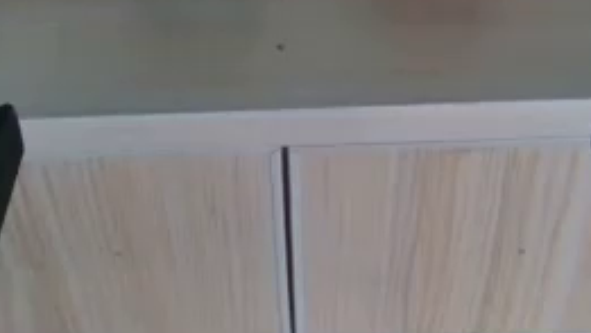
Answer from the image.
Q1. What's the distance from my viewpoint to the surface at 433,75? Measure in metres.
A1. 0.356 m.

Q2. depth of the surface at 454,121
Measure in metres.
A2. 0.348 m.

Q3. Find the depth of the surface at 41,141. Measure in metres.
A3. 0.344 m.

